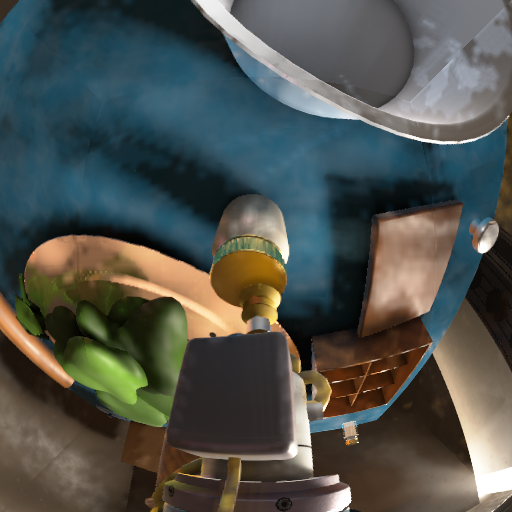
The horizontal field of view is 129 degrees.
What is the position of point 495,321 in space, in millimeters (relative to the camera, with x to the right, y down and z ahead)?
(775, 212, 421)

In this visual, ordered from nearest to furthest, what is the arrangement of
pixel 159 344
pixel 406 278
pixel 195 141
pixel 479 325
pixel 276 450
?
pixel 276 450 < pixel 195 141 < pixel 159 344 < pixel 406 278 < pixel 479 325

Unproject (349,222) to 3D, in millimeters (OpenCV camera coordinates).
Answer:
(93, -33, 212)

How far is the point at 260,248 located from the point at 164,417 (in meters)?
0.432

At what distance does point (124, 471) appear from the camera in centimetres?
90.9

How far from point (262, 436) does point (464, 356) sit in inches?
74.73

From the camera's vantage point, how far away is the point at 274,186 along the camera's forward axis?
195mm

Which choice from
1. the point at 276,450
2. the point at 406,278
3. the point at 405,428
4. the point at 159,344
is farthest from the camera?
the point at 405,428

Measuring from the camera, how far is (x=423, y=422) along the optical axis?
95.6cm

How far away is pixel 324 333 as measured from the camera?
1.027 feet

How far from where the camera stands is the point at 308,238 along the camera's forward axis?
0.735 ft

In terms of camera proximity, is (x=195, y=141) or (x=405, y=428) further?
(x=405, y=428)

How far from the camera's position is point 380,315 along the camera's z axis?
0.837 feet

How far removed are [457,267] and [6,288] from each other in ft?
2.954

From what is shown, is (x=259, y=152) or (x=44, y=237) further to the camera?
(x=44, y=237)

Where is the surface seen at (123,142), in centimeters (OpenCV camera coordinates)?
(-12.3, -10.5, 16.9)

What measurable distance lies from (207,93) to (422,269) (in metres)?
0.288

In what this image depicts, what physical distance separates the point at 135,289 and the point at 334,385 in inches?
16.15

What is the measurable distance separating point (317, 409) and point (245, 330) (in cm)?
21.7

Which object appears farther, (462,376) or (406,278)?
(462,376)

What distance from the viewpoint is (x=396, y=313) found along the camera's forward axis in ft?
0.850

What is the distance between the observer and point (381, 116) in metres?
0.062

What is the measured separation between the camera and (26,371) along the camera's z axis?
0.606 meters
